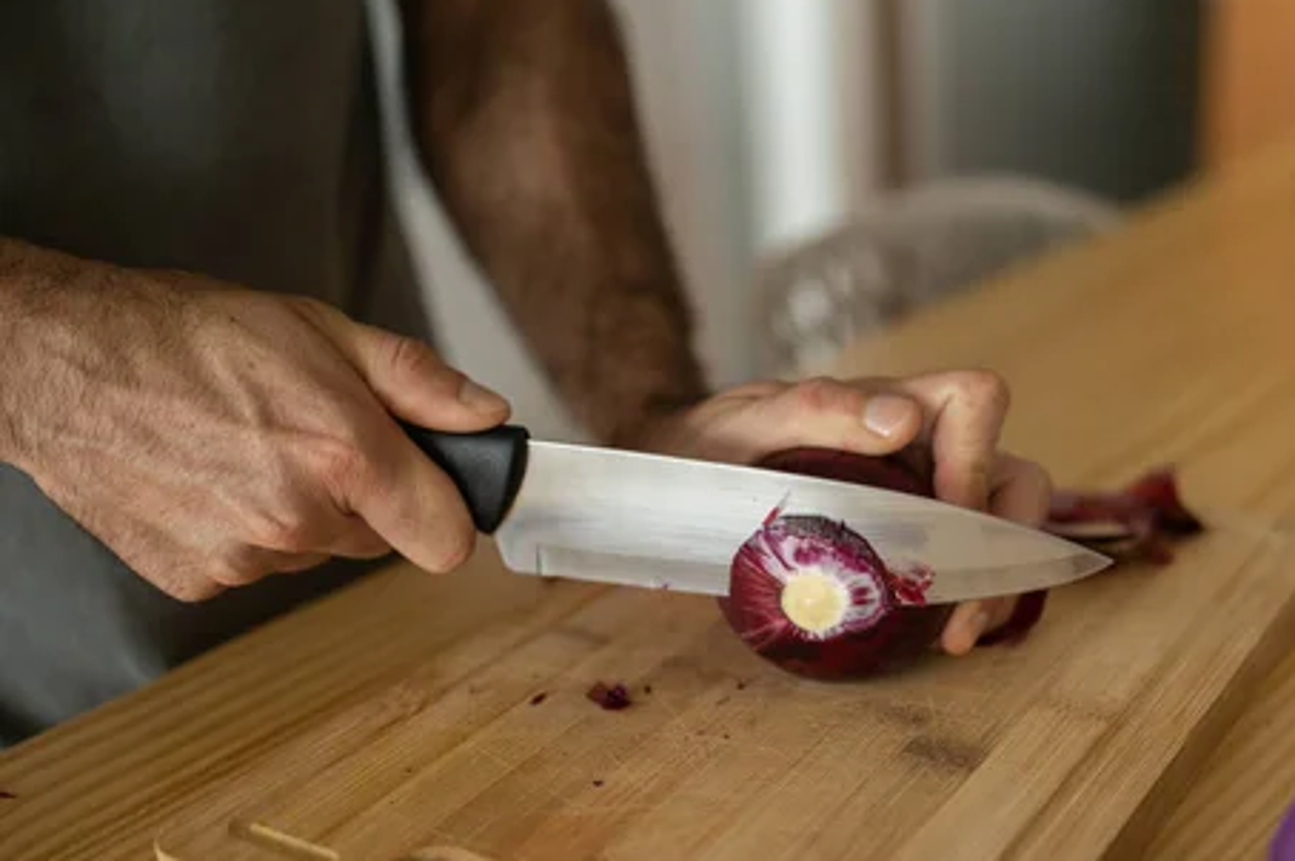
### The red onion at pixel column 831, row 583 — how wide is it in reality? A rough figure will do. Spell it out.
three inches

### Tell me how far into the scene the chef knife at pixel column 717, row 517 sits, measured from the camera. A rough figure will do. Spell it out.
thirty-one inches

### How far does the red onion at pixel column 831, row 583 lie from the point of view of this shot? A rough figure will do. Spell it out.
thirty inches

